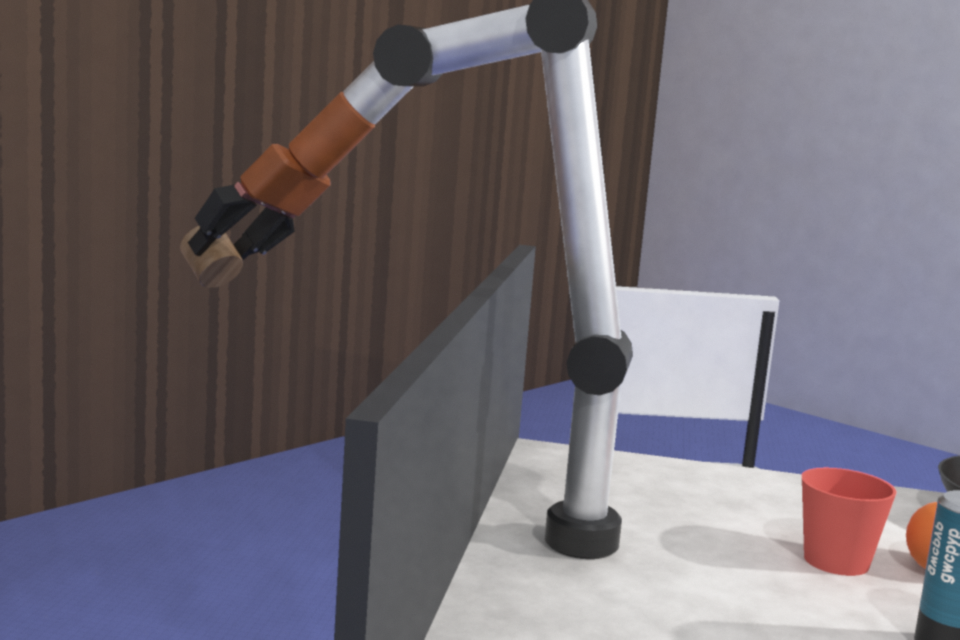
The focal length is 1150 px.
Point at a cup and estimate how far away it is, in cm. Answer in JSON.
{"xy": [843, 520], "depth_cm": 108.8}
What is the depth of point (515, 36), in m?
1.033
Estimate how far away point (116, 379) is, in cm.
328.1
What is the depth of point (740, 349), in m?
2.540
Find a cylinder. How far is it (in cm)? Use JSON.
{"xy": [213, 261], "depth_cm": 112.8}
